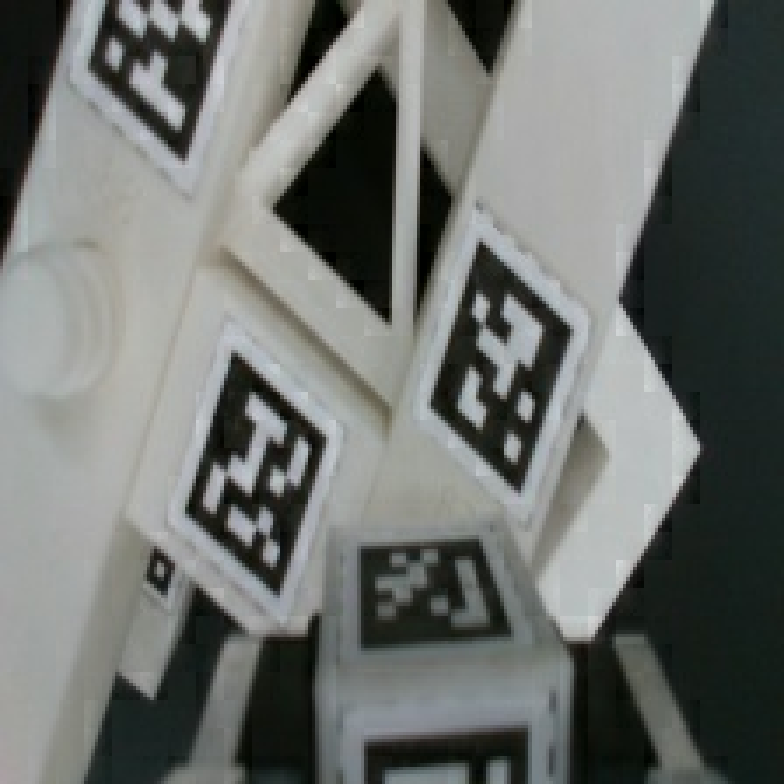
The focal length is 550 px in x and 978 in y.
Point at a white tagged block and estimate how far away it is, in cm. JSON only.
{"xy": [257, 446], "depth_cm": 10.8}
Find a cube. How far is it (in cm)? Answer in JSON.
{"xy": [411, 680], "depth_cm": 6.4}
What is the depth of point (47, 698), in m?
0.11
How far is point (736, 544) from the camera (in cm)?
20.3
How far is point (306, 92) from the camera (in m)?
0.11
